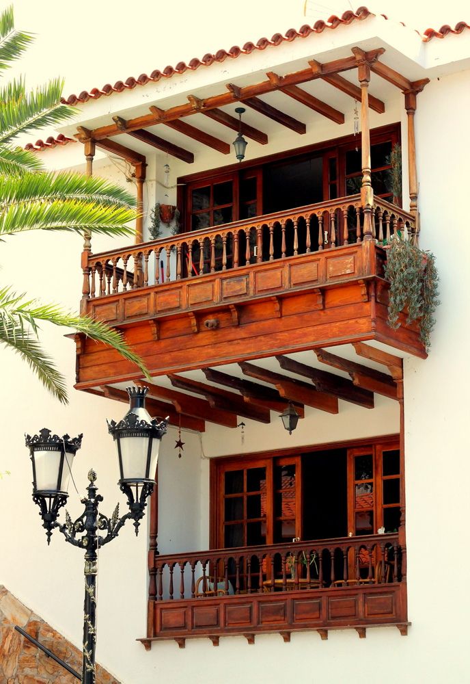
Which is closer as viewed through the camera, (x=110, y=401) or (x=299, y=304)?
(x=299, y=304)

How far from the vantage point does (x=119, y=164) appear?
15.9 metres

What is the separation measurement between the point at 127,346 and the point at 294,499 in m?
3.23

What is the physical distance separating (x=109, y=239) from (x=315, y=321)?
447 cm

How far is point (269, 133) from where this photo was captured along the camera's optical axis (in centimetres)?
1504

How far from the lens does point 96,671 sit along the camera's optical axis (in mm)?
14336

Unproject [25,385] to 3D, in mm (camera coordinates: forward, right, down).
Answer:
(16547, -2933, 608)

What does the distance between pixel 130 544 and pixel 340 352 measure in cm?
389

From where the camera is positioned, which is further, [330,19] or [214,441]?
[214,441]

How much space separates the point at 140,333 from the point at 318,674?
4.31m

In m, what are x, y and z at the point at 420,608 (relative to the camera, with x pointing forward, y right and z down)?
(12.30, 1.93, 2.77)

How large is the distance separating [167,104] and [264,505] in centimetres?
515

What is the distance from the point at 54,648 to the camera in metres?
15.0

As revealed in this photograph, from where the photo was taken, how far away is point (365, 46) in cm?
1252

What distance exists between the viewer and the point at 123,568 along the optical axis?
14648 millimetres

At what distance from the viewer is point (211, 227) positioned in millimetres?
13703

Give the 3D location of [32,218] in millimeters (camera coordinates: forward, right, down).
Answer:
(10898, -1869, -1138)

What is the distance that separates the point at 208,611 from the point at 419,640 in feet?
9.05

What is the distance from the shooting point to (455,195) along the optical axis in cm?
1307

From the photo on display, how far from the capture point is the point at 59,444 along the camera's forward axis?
29.2 ft

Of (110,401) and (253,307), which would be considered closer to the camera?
(253,307)
